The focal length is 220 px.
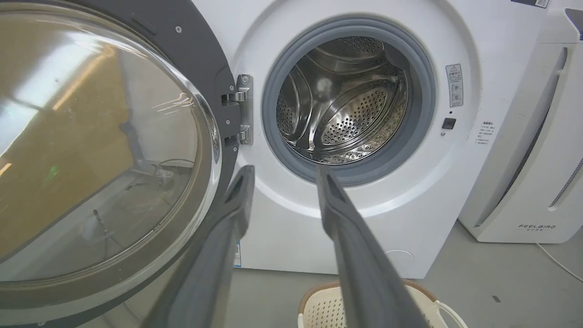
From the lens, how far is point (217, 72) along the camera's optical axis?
0.339 metres

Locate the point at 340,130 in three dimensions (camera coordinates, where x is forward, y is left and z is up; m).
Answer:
(0.815, -0.188, 0.101)

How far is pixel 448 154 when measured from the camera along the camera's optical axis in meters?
0.461

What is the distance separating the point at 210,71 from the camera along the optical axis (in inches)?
12.81

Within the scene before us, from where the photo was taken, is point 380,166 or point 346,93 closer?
point 380,166

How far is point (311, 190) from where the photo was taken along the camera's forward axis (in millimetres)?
517

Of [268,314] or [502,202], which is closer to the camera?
[268,314]

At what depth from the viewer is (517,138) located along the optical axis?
0.643 metres

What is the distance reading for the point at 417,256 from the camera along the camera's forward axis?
0.577 m

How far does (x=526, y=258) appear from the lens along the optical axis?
72.4cm

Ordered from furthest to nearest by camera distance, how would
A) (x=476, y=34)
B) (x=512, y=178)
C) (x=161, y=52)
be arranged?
(x=512, y=178) > (x=476, y=34) > (x=161, y=52)

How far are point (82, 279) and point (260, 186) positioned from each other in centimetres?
32.3

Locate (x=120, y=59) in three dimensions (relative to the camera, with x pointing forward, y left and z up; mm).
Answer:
(222, 174, 102)

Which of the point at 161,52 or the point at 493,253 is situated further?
the point at 493,253

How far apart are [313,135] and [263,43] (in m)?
0.490

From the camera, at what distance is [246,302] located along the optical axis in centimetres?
56.8

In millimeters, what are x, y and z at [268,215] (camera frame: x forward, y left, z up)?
(533, 49, -136)

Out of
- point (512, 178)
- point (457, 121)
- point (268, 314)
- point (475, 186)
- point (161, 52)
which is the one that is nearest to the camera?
point (161, 52)

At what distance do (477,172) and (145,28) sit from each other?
62.5cm

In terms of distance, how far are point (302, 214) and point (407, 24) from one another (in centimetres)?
42.9

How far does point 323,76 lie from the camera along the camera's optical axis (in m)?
0.763

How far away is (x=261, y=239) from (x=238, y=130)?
0.998ft

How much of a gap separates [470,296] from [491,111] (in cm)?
54.4
